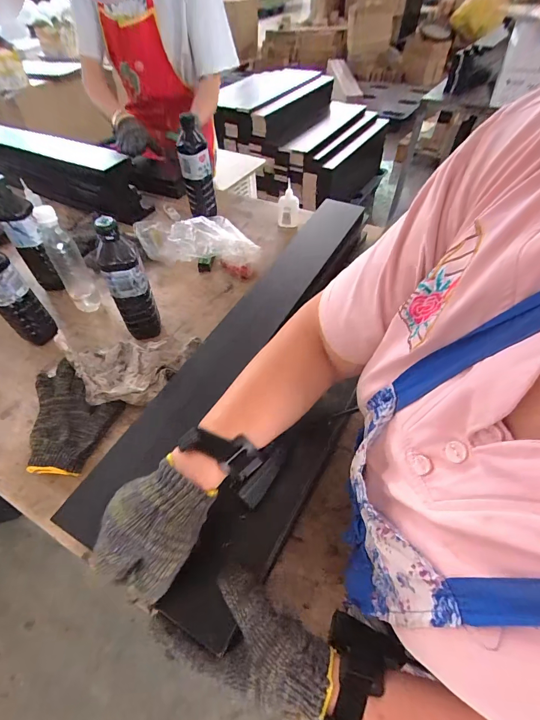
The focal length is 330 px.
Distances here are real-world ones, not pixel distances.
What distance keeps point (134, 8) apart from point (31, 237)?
2.520ft

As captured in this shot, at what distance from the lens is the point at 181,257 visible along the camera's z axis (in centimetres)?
74.0

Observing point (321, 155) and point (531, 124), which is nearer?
point (531, 124)

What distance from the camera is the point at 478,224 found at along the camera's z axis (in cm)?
20.2

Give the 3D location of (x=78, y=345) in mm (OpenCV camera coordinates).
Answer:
(-363, -21, 615)

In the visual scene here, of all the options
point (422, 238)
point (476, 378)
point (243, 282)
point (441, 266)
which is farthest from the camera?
point (243, 282)

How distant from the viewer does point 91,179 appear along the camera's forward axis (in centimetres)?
83.6

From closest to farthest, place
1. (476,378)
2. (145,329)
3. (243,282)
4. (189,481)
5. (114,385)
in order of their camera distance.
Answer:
(476,378)
(189,481)
(114,385)
(145,329)
(243,282)

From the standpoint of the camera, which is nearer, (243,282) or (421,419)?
(421,419)

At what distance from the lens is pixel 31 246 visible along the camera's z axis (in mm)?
642

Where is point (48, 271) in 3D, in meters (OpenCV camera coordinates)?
(-0.457, -0.174, 0.687)

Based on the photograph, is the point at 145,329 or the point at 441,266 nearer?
the point at 441,266

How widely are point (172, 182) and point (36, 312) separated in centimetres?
50.9

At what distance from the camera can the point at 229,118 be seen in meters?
2.236

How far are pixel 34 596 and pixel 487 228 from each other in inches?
57.19

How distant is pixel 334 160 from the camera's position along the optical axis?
2155 mm

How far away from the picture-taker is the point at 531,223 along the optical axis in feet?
0.595

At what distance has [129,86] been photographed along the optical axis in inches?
44.60

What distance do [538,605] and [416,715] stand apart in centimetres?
17.4

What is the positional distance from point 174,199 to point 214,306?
1.426 ft

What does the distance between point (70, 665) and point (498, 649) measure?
47.36 inches

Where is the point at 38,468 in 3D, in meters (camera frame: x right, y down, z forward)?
(-0.328, 0.156, 0.434)

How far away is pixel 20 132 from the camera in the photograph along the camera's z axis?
1.162m
